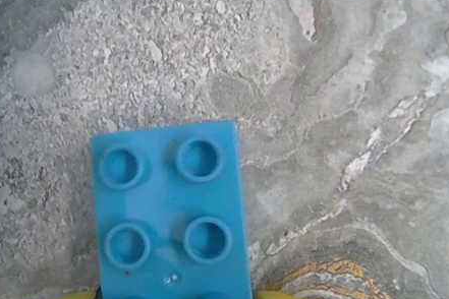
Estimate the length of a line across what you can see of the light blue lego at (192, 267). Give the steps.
True size ≈ 3.1 cm
Endpoints: (101, 276), (248, 263)
Apparent size = √((248 − 101)² + (276 − 263)²) = 148 px
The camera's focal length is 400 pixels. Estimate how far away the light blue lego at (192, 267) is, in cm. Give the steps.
Depth = focal length × true size / apparent size = 400 × 3.1 / 148 = 8.4 cm
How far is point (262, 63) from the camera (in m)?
0.102
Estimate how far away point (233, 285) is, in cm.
8.1
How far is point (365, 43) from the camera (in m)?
0.099
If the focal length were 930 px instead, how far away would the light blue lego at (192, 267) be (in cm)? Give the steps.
Depth = focal length × true size / apparent size = 930 × 3.1 / 148 = 19.5 cm
